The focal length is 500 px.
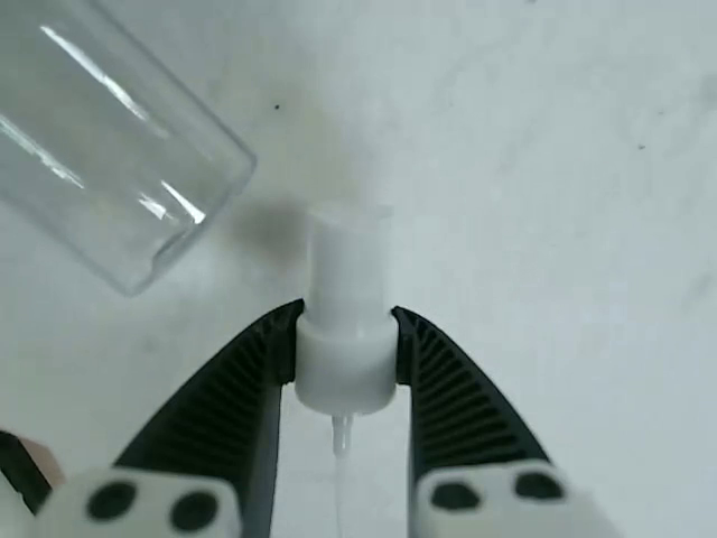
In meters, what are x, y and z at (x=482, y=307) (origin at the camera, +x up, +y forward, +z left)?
(-0.011, 0.150, -0.034)

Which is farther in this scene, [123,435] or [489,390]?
[123,435]

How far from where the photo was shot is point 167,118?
12.4 cm

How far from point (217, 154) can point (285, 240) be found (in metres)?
0.028

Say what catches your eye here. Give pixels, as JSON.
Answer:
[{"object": "clear bottle", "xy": [108, 133]}]

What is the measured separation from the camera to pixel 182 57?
0.118 meters

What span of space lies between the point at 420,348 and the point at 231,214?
0.062 m

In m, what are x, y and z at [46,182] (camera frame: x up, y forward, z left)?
(0.023, 0.132, 0.084)

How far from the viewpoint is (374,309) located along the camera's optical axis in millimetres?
117

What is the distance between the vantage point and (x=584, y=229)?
0.142m

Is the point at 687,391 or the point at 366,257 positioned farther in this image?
the point at 687,391

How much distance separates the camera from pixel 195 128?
0.410 feet

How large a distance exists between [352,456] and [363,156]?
0.333 ft

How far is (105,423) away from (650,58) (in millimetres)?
188

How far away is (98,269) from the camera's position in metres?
0.141

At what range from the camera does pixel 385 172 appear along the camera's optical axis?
131mm

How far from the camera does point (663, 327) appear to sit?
15.8 centimetres
